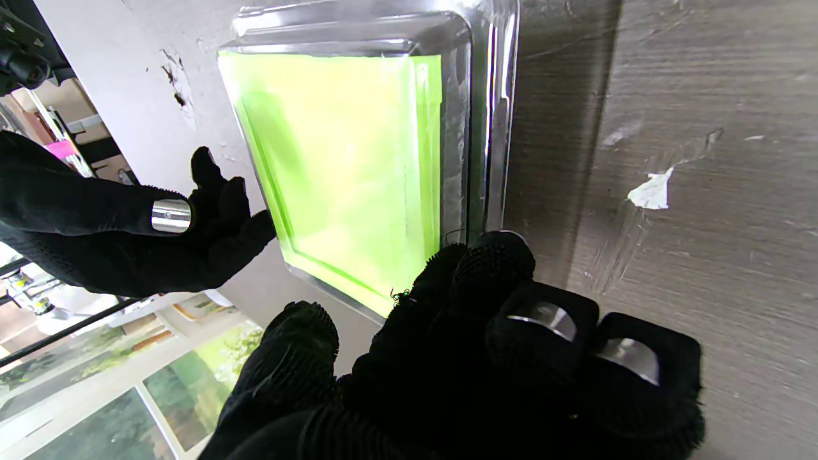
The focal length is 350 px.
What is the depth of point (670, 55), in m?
0.104
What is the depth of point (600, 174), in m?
0.134
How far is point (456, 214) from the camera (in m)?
0.153
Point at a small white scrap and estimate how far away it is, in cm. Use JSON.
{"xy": [648, 195], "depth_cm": 12.7}
